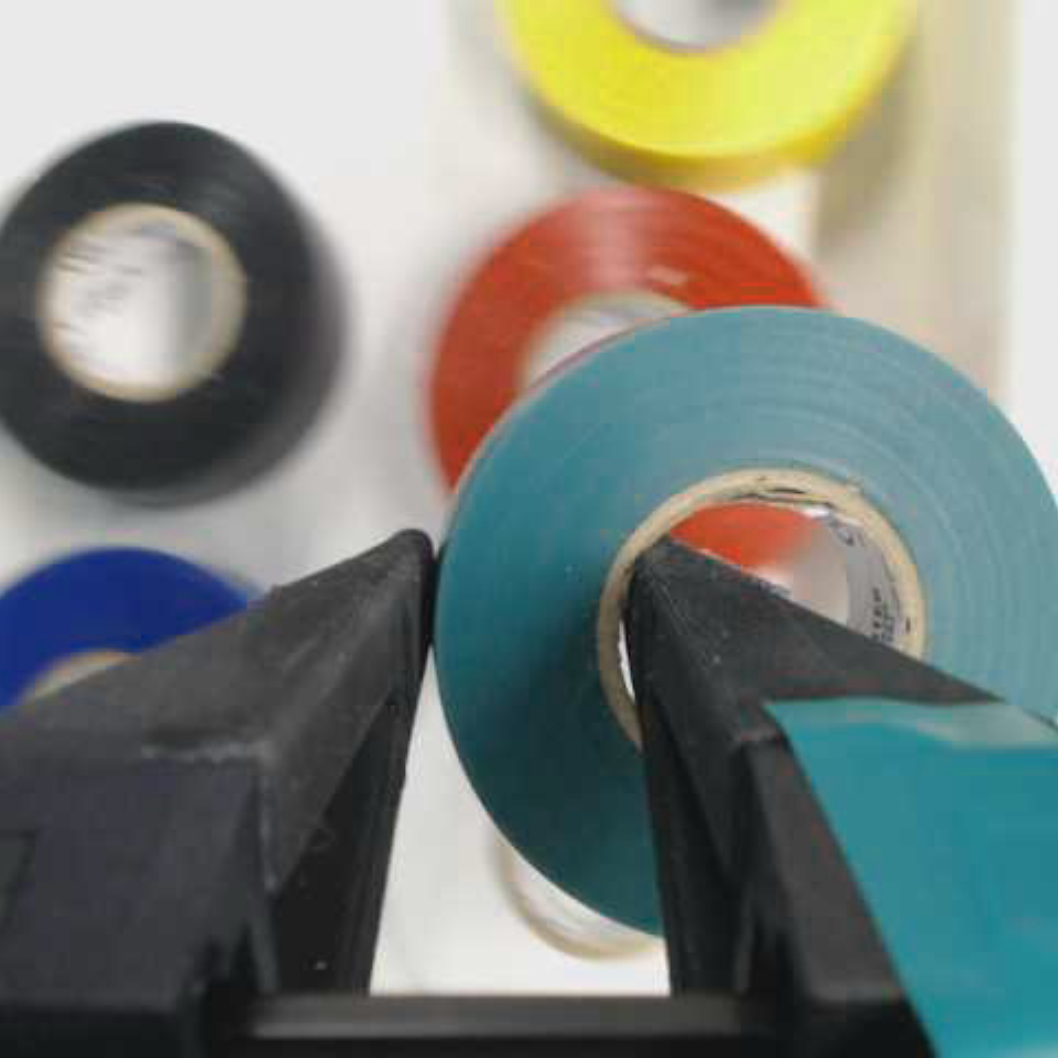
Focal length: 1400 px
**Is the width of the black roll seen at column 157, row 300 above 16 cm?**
No.

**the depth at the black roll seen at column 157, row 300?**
Approximately 26.7 cm.

